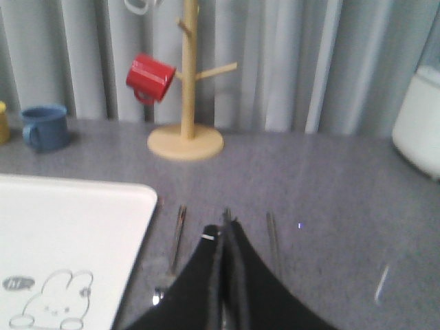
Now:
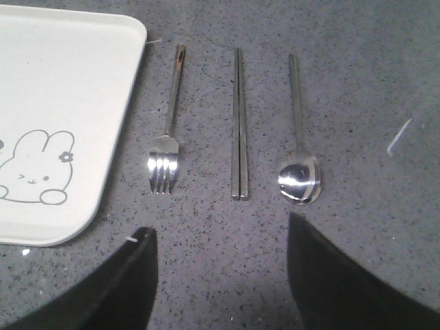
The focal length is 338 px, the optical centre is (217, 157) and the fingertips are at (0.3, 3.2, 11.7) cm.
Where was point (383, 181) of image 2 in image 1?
[351, 312]
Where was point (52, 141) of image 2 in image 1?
[75, 279]
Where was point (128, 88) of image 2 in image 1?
[140, 237]
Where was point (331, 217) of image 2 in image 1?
out of view
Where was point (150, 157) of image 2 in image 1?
[154, 292]
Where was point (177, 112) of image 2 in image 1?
[178, 256]
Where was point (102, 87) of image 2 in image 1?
[119, 237]
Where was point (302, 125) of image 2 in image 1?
[280, 266]
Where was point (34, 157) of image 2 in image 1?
[58, 292]
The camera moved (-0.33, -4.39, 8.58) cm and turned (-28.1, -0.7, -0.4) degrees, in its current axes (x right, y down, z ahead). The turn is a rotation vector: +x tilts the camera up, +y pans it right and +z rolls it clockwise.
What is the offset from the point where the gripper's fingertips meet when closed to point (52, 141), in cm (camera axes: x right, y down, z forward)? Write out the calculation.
In image 1: (75, 279)
Lens distortion: small
With the camera's turn undone = (75, 279) rotated by (28.1, 0.7, 0.4) degrees = (86, 107)
Shift in x = 86 - 52 = 34 px
Pixels from centre = 86 - 217 = -131 px
Depth = (focal length * move right - pixels from centre * move ahead) / shift = (338 * (-0.33) - (-131) * 8.58) / 34 = (-111.54 - (-1123.98)) / 34 = 1012.44 / 34 = 29.8 cm
Right of the camera = (x - centre x) * depth / focal length = (52 - 217) * 29.8 / 338 = -14.5 cm
Down from the camera = (y - centre y) * depth / focal length = (141 - 157) * 29.8 / 338 = -1.4 cm
Offset = (right, down, depth) - fingertips = (-14.5, -1.4, 29.8) - (0.3, 3.2, 11.7) = (-14.8, -4.6, 18.1) cm
Between the fingers? no
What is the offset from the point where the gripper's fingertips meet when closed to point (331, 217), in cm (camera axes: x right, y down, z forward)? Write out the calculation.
In image 1: out of view, so can't triangulate
Depth by eye ≈ 27.1 cm
Right of the camera = (x - centre x) * depth / focal length = (331 - 217) * 27.1 / 338 = 9.1 cm
Down from the camera = (y - centre y) * depth / focal length = (217 - 157) * 27.1 / 338 = 4.8 cm
Offset = (right, down, depth) - fingertips = (9.1, 4.8, 27.1) - (0.3, 3.2, 11.7) = (8.8, 1.6, 15.4) cm
Between the fingers? no
